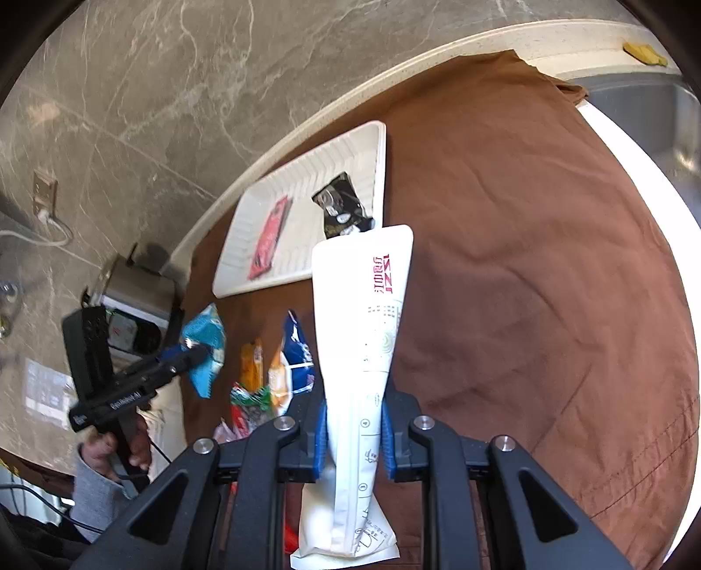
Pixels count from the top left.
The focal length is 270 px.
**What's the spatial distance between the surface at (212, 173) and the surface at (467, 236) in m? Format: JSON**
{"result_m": 0.427}

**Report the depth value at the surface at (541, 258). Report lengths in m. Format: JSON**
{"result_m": 0.150}

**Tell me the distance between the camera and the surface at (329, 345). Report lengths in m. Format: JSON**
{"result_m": 0.107}

